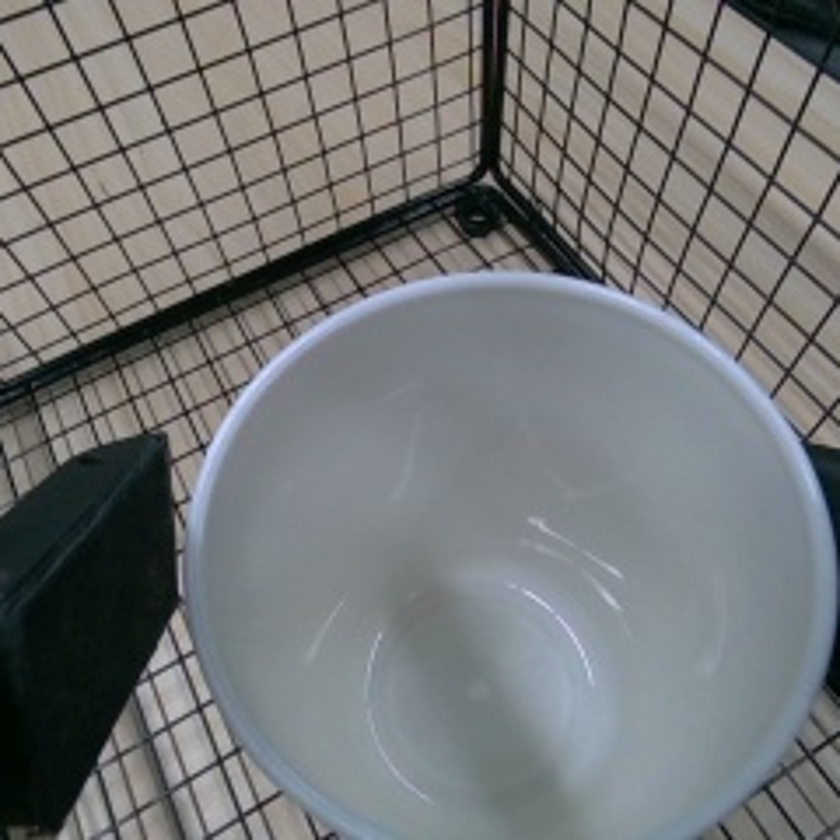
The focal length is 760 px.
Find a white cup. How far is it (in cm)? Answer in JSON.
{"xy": [512, 579], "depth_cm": 12.2}
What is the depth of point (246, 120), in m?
0.289
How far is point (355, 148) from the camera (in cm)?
27.6
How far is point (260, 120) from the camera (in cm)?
28.8
